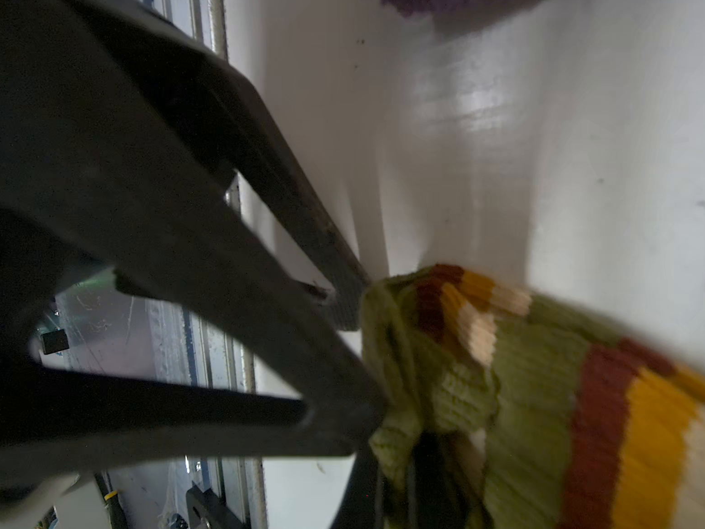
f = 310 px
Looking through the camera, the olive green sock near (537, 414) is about 65 mm away.
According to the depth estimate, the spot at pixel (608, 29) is 52 mm from the camera.
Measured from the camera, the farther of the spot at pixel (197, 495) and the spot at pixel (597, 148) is the spot at pixel (197, 495).
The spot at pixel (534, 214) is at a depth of 67 mm.
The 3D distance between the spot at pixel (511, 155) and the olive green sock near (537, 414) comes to 57 mm.
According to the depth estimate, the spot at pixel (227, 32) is 141 mm from the camera.
